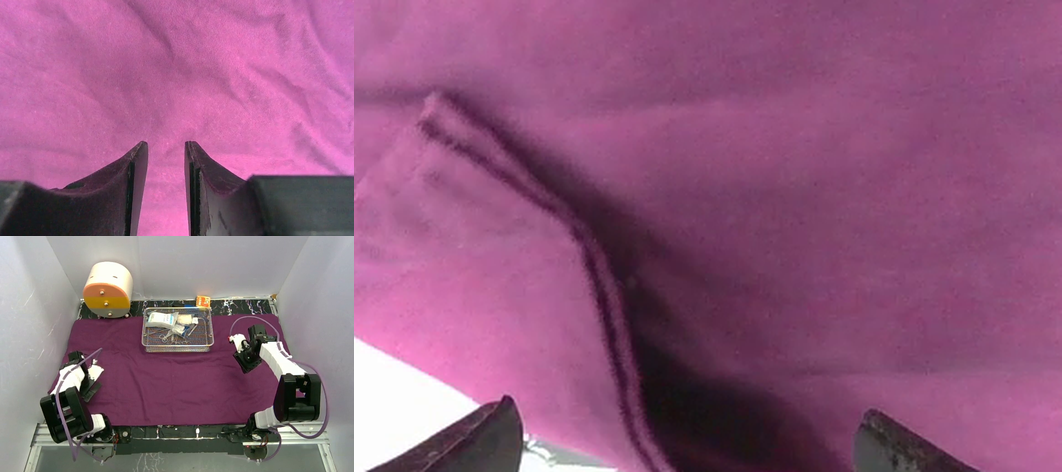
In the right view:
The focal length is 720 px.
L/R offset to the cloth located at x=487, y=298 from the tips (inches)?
Left 1.7 in

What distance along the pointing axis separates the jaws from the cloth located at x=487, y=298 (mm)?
25 mm

